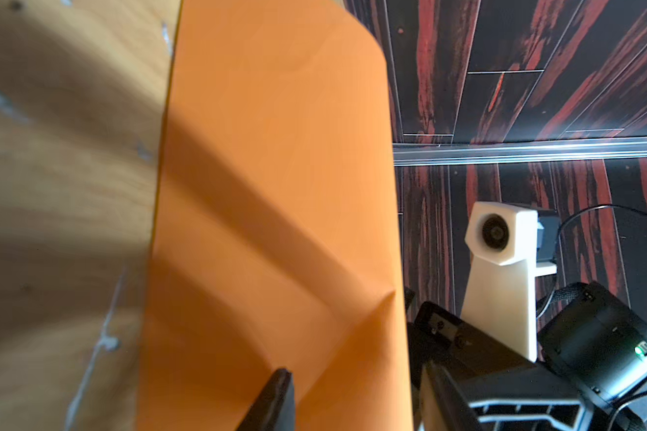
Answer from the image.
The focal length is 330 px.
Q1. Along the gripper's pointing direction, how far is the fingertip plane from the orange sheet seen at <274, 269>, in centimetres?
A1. 2.0 cm ahead.

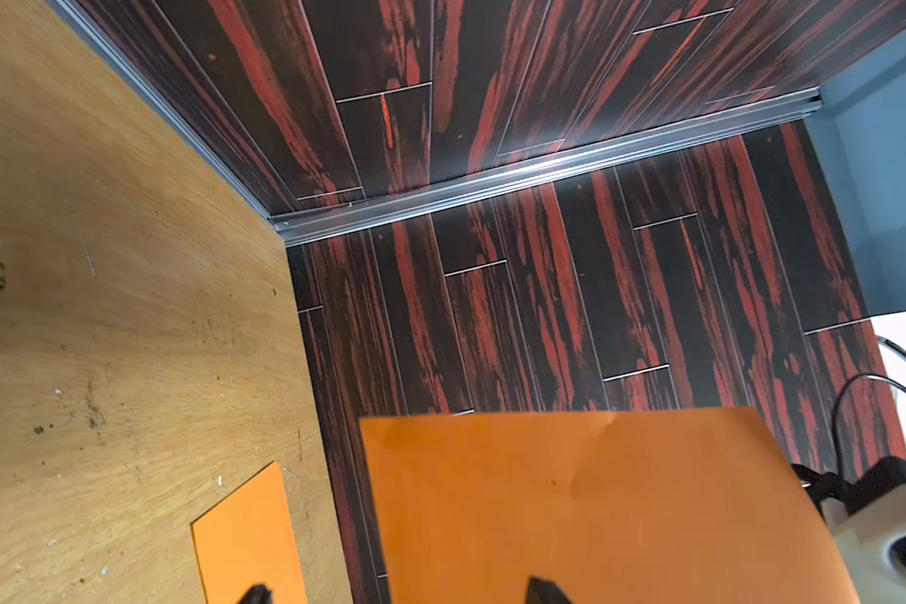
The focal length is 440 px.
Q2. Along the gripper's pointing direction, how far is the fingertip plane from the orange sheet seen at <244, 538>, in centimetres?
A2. 21.8 cm ahead.

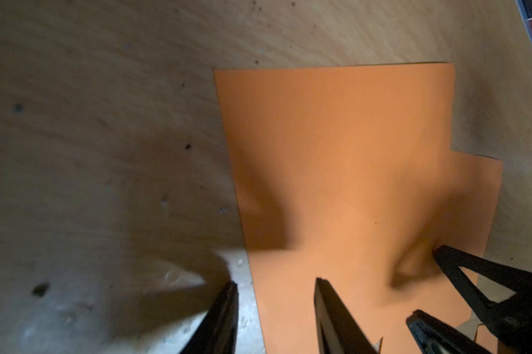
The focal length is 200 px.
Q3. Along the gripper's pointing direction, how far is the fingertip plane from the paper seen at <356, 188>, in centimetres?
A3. 4.8 cm ahead.

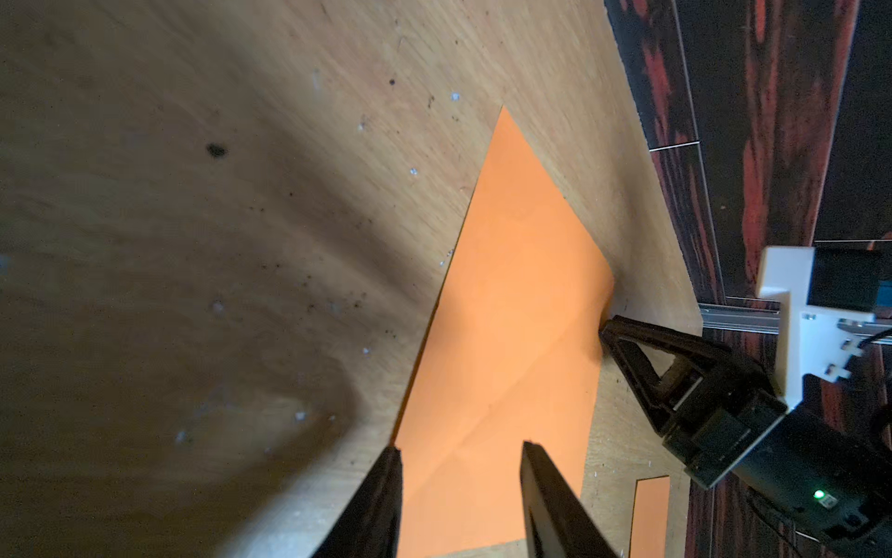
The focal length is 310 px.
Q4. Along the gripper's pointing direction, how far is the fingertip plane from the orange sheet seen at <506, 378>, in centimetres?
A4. 6.4 cm ahead.

